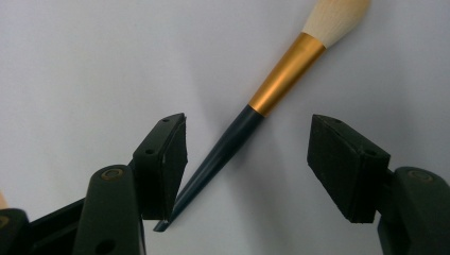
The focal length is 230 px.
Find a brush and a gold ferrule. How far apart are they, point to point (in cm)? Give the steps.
Brush: pixel (336, 15), depth ≈ 10.6 cm
Gold ferrule: pixel (307, 49), depth ≈ 11.4 cm
Difference in the image plane ≈ 1.7 cm
Depth difference = 11.4 − 10.6 = 0.8 cm
Distance = √(difference in the image plane² + depth difference²) = √(1.7² + 0.8²) = 1.9 cm
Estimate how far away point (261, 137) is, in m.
0.14
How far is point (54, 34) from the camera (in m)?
0.15
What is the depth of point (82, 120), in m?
0.16
